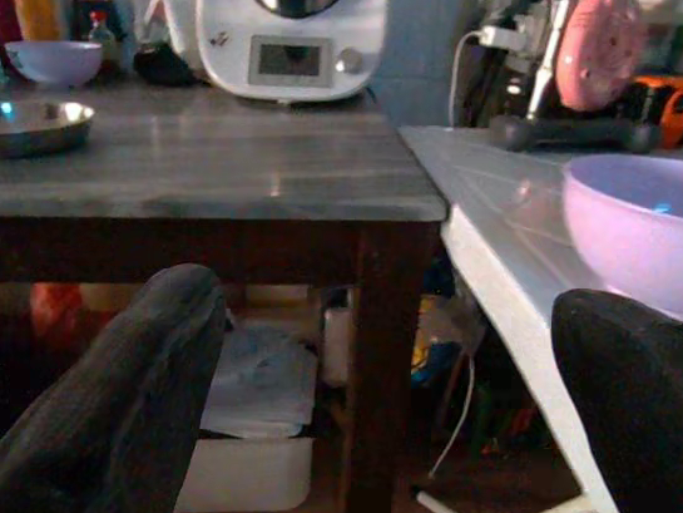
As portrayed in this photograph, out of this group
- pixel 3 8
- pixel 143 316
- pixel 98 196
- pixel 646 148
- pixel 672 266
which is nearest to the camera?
pixel 143 316

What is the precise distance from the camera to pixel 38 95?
778 mm

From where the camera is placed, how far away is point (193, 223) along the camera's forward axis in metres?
0.412

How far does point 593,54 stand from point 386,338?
1.486ft

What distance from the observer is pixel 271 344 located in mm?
933

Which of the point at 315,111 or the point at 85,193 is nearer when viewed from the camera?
the point at 85,193

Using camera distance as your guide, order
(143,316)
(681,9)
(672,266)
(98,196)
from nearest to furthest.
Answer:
(143,316)
(672,266)
(98,196)
(681,9)

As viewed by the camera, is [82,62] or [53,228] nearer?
[53,228]

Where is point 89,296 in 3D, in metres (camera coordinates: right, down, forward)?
(-0.482, 0.077, 0.979)

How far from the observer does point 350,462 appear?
1.873 ft

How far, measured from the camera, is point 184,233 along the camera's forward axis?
1.367ft

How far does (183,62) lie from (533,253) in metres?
0.794

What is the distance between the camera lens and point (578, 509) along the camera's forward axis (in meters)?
0.559

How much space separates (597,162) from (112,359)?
31.0 centimetres

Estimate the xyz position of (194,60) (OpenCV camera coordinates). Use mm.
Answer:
(-268, -358, 940)

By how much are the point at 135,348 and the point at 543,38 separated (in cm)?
76.9

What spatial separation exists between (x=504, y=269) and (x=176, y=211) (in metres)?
0.254

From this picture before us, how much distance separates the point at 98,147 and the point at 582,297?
532 mm

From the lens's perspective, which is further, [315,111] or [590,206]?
[315,111]

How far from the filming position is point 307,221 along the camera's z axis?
41.7 centimetres

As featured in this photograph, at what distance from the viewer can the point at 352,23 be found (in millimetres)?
764

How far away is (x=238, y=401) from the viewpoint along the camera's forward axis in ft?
2.807

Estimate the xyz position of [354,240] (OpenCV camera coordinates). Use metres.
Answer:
(0.011, -0.014, 0.433)
